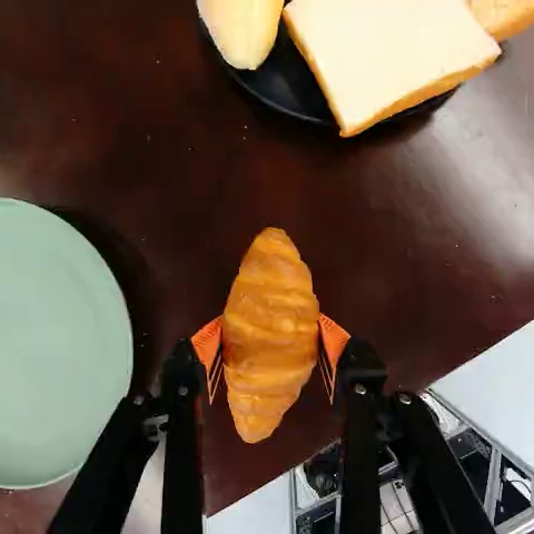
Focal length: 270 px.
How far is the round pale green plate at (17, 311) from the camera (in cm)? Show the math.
True size ≈ 25.3 cm
Edge pixels: (17, 201), (17, 487)
Apparent size = 487 - 201 = 286 px
Distance from the camera = focal length * true size / apparent size = 270 * 25.3 / 286 = 23.9 cm
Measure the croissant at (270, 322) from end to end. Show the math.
True size ≈ 13.6 cm
Edge pixels: (264, 438), (275, 228)
Apparent size = sqrt((275 - 264)^2 + (438 - 228)^2) = 210 px
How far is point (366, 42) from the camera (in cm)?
18.2
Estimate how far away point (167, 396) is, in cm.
12.1
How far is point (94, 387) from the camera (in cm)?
22.9
